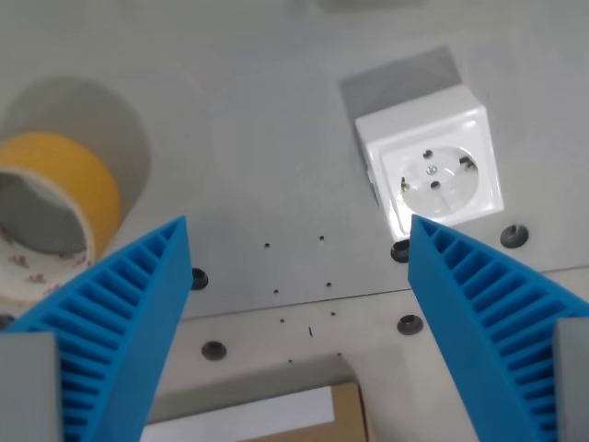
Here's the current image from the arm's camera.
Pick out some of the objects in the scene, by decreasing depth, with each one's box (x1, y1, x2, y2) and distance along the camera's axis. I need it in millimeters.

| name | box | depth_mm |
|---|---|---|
| white power socket | [355, 85, 503, 241] | 302 |
| yellow tape roll | [0, 133, 121, 303] | 300 |

